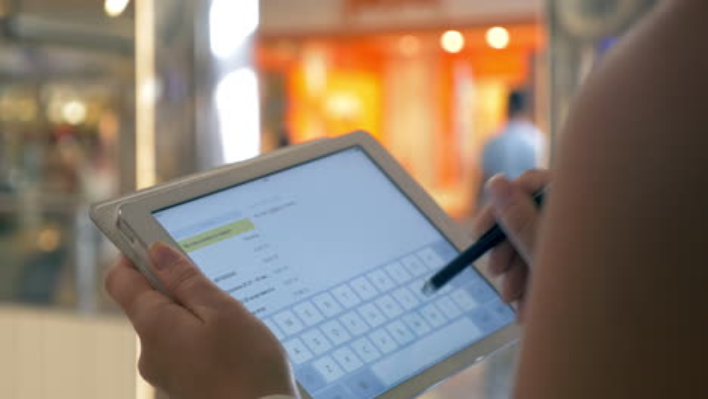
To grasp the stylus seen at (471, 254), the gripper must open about 0.8 cm.
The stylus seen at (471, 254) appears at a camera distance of 87.6 cm.
